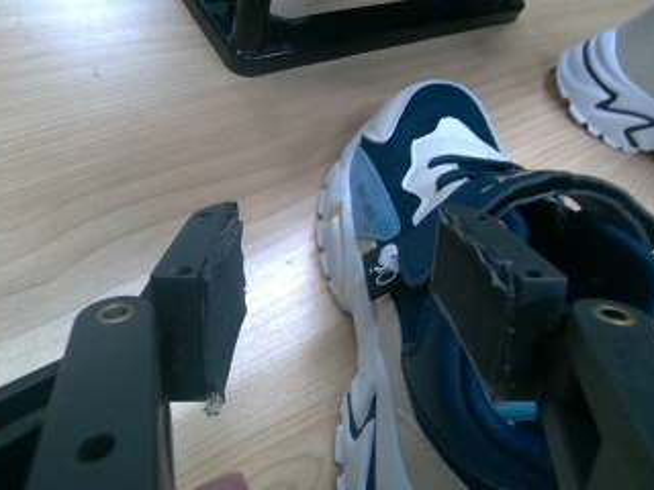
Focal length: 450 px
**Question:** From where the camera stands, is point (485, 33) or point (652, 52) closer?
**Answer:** Point (652, 52) is closest.

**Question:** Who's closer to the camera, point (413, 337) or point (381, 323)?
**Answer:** Point (413, 337) is closer.

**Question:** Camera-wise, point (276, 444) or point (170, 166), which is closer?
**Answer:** Point (276, 444) is nearer.

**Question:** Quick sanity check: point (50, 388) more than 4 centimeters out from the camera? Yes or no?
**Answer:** Yes

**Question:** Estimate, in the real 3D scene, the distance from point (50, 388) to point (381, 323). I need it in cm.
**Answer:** Around 10.6 centimeters.

